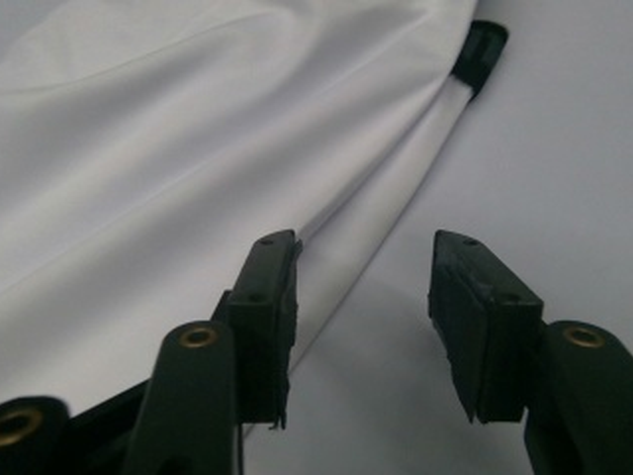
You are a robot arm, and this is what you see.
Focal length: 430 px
How much deeper does the spot at (309,22) sit in the image than the spot at (10,309)?
Options: 21 cm | 11 cm | 6 cm
6 cm

Seen from the camera, which is farther off, the spot at (186,214) or the spot at (329,428)?
Options: the spot at (186,214) | the spot at (329,428)
the spot at (186,214)

In three-dimensional space, how far apart are the spot at (329,428) and the spot at (186,214)?
Options: 33 cm | 70 cm | 15 cm | 7 cm
7 cm

Can you tell how far the spot at (313,28) is from the camera?
Options: 8 cm | 17 cm
17 cm

Compute the depth of the spot at (2,97) in camera coordinates.
Options: 24 cm | 17 cm
17 cm

